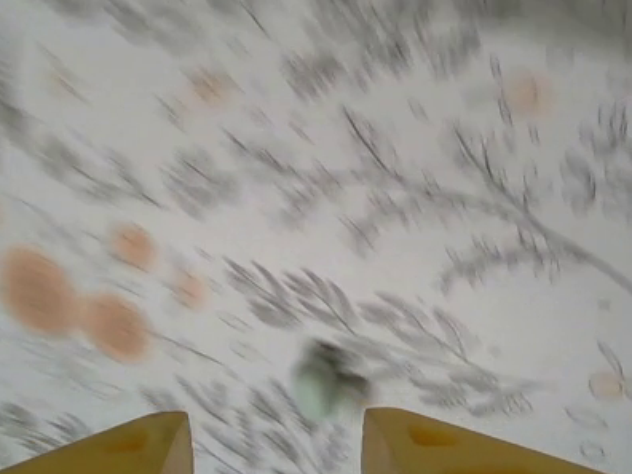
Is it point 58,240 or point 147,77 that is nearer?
point 147,77

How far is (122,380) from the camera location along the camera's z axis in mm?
255

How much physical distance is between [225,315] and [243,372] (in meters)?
0.023

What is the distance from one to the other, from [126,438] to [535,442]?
0.520ft

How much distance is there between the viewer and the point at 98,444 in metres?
0.078

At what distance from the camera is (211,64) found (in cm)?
19.9

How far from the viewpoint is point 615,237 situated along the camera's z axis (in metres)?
0.177

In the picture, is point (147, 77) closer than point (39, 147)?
Yes

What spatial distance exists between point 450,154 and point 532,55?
1.36 inches

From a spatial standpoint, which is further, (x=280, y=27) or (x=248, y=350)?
(x=248, y=350)

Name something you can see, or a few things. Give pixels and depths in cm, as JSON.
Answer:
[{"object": "flowered mat", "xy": [425, 138], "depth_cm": 18.5}]

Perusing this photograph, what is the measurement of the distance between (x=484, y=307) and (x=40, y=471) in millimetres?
149

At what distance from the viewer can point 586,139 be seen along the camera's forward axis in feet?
0.562

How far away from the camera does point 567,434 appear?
199 mm

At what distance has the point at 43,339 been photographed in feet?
0.863

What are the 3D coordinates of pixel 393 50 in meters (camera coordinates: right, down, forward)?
(0.022, -0.054, 0.180)

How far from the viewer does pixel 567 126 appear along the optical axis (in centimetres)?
17.2

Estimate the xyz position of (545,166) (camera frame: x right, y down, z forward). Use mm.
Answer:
(63, -20, 177)
